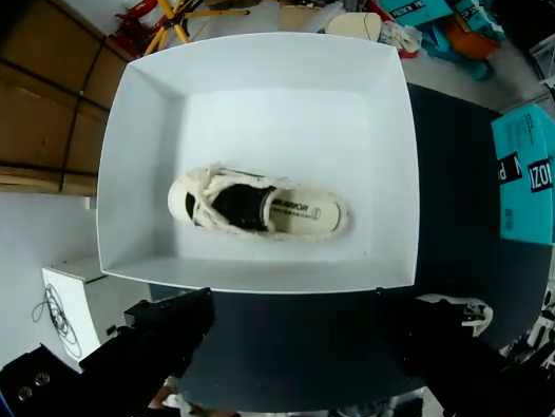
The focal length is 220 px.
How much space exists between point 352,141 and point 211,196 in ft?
0.773

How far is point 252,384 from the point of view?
34.0cm

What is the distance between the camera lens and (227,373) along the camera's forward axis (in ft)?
1.127

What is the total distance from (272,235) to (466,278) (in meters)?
0.413

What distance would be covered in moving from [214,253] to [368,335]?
30.7cm

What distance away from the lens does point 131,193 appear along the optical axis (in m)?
0.290

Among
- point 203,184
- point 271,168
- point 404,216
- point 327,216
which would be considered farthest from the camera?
point 271,168

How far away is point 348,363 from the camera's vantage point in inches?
13.01

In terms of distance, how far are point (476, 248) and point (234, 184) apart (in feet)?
1.577

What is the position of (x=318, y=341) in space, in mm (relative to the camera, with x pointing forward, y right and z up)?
(335, 68, -232)

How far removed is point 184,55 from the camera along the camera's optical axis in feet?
0.783

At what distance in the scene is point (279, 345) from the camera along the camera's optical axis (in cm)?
33.9

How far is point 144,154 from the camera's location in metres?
0.313

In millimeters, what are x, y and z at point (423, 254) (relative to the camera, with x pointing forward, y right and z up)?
(328, 258, -81)

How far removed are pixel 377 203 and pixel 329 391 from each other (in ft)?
1.256

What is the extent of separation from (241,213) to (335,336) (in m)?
0.265

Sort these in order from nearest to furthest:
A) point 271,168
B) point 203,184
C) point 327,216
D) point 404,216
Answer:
point 404,216
point 203,184
point 327,216
point 271,168

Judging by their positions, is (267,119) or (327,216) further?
(267,119)

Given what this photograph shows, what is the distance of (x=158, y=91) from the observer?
1.047 feet

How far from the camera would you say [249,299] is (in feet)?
1.125

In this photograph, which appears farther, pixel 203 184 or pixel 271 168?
pixel 271 168

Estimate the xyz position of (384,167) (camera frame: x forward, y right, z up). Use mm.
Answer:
(280, 147, 58)
